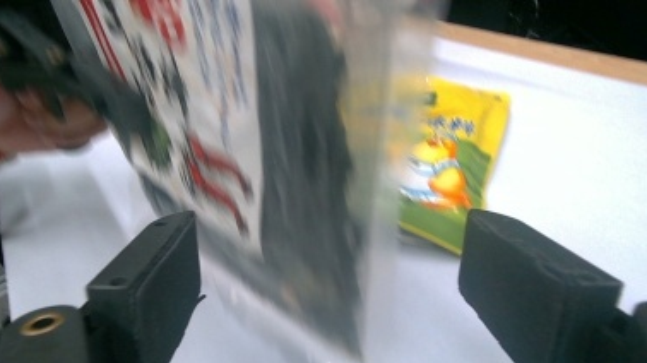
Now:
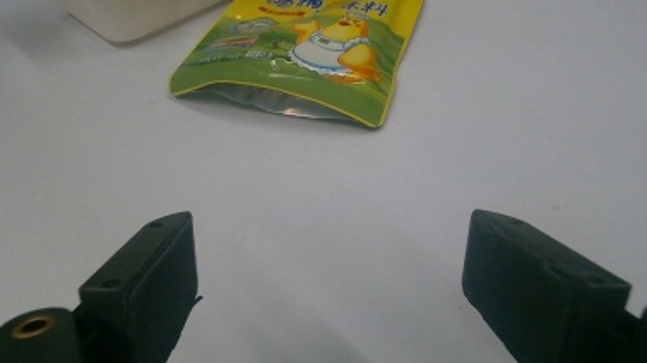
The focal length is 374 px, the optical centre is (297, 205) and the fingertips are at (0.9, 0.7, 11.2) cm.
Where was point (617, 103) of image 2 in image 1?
out of view
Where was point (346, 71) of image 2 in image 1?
[436, 195]
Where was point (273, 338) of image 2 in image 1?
out of view
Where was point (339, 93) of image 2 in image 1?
[431, 219]
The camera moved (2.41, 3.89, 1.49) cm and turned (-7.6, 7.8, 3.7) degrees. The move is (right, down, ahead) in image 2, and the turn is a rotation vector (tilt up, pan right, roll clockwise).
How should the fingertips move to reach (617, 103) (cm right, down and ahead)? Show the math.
Same point in image 1: out of view, so can't triangulate
Depth ≈ 21.5 cm
Right of the camera ≈ 18.6 cm
Down from the camera ≈ -5.9 cm
Offset = (right, down, depth) - fingertips = (18.6, -5.9, 21.5) - (0.9, 0.7, 11.2) = (17.7, -6.6, 10.3) cm
Would the fingertips close on that exact spot? no
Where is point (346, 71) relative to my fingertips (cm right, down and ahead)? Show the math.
Same point in image 1: (436, 195)
Lens distortion: small
With the camera's turn undone = (436, 195) rotated by (7.6, -7.8, -3.7) degrees = (379, 139)
Parallax in y = 139 - 71 = 68 px
Pixels from centre = 139 - 205 = -66 px
Depth = (focal length * move down - pixels from centre * move ahead) / parallax = (374 * 3.89 - (-66) * 1.49) / 68 = (1454.86 - (-98.34)) / 68 = 1553.2 / 68 = 22.8 cm
Right of the camera = (x - centre x) * depth / focal length = (346 - 297) * 22.8 / 374 = 3.0 cm
Down from the camera = (y - centre y) * depth / focal length = (71 - 205) * 22.8 / 374 = -8.2 cm
Offset = (right, down, depth) - fingertips = (3.0, -8.2, 22.8) - (0.9, 0.7, 11.2) = (2.1, -8.9, 11.6) cm
Would the fingertips close on that exact spot? no
